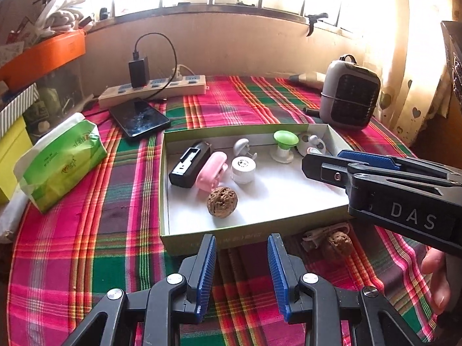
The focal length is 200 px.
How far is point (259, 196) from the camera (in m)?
0.22
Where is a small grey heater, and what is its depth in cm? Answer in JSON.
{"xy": [349, 96], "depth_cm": 30.5}
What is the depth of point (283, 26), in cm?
45.3
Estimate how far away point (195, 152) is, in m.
0.23
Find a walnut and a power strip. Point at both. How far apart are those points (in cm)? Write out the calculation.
Walnut: at (222, 201), depth ≈ 18.2 cm
Power strip: at (184, 89), depth ≈ 38.7 cm
Offset in the image plane ≈ 24.8 cm
Depth offset = 38.7 − 18.2 = 20.5 cm
Total distance = √(offset in the image plane² + depth offset²) = √(24.8² + 20.5²) = 32.2 cm
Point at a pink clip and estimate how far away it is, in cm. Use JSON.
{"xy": [211, 171], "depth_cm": 20.6}
